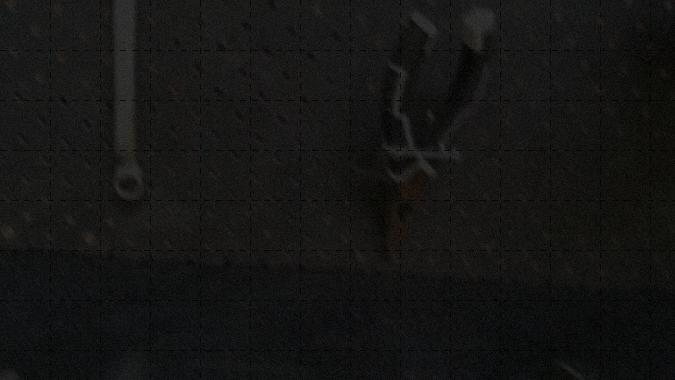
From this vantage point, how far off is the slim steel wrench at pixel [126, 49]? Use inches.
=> 11.6
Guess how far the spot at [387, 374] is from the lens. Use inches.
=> 12.2
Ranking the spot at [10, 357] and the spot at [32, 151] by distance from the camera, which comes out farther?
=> spot at [32, 151]
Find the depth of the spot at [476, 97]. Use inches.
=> 12.3
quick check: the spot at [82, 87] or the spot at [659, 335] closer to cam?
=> spot at [82, 87]
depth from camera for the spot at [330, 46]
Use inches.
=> 12.5
